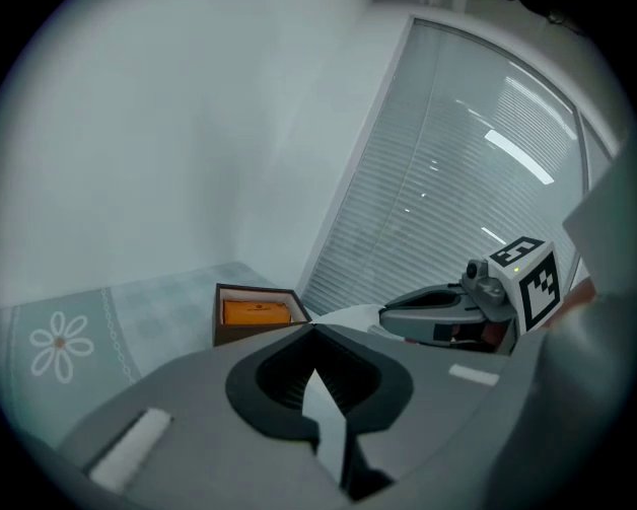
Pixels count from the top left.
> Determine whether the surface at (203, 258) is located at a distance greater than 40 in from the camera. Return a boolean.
False
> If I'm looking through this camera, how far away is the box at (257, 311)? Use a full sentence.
The depth of the box at (257, 311) is 11.5 in.
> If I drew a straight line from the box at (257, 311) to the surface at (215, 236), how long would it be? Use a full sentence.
Taking depth into account, the box at (257, 311) and the surface at (215, 236) are 12.9 in apart.
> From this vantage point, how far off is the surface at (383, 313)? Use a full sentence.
By my estimate, the surface at (383, 313) is 6.1 in from the camera.
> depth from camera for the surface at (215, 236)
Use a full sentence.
The depth of the surface at (215, 236) is 18.0 in.
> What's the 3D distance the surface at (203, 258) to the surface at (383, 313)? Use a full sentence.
The actual distance between the surface at (203, 258) and the surface at (383, 313) is close to 21.4 in.
